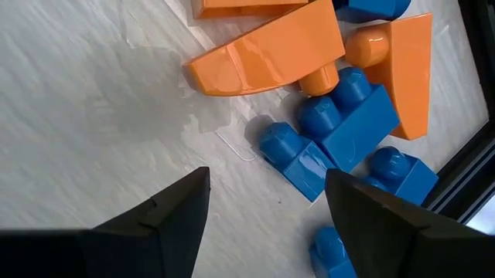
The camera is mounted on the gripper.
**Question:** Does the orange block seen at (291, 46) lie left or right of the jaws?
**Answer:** Right

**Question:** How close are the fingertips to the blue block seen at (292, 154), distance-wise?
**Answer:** Around 0.07 m

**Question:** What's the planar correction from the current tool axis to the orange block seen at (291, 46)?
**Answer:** Right: 0.02 m, up: 0.05 m

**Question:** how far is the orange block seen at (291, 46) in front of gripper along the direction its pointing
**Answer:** Around 0.06 m

